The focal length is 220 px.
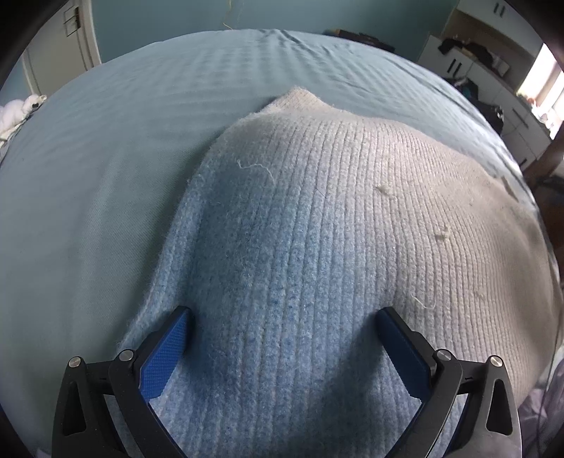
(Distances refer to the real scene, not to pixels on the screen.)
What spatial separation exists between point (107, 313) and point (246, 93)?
0.278 m

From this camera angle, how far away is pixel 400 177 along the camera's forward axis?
0.140 metres

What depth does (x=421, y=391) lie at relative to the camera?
0.181 feet

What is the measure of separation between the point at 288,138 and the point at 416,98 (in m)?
0.433

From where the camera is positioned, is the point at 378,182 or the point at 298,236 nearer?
the point at 298,236

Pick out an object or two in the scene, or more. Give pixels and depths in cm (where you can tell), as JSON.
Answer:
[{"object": "bed", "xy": [140, 116], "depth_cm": 20.0}, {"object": "pale door", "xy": [59, 42]}, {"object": "ribbed knit garment", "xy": [317, 225], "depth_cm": 10.9}]

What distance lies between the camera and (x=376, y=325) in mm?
99

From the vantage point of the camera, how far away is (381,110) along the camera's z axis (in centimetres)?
24.3

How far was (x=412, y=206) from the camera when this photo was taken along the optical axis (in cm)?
12.9

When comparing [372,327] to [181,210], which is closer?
[372,327]

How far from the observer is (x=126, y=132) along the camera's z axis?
187mm

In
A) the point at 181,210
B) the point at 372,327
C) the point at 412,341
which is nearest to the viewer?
the point at 412,341

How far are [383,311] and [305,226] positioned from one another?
5.8cm

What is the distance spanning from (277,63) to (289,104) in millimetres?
197

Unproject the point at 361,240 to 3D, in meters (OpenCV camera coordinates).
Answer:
(0.041, -0.002, 0.112)

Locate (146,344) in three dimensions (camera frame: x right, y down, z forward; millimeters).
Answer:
(-58, 42, 71)

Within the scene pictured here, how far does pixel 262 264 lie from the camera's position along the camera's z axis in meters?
0.101

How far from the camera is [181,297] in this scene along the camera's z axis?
4.23 inches
